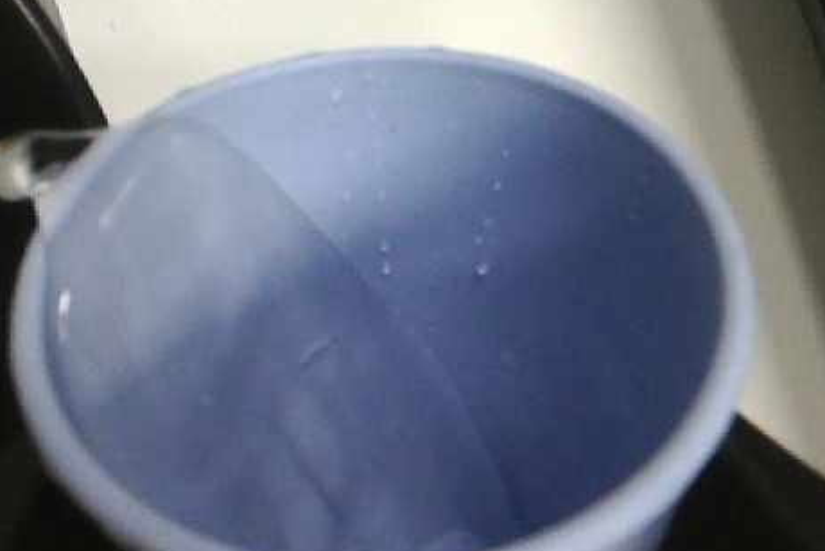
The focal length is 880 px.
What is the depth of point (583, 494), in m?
0.136
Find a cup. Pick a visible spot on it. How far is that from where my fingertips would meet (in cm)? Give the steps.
Where the fingertips would meet: at (397, 438), depth ~ 11.7 cm
Cup: at (382, 325), depth ~ 15.7 cm
Ahead = object depth - fingertip depth = 15.7 - 11.7 = 4.0 cm
Right of the fingertips ~ -0.2 cm
Down from the fingertips ~ -0.9 cm
Straight-line distance = sqrt(ahead**2 + right**2 + down**2) = sqrt(4.0**2 + (-0.2)**2 + (-0.9)**2) = 4.1 cm
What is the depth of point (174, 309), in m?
0.127
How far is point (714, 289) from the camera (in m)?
0.112
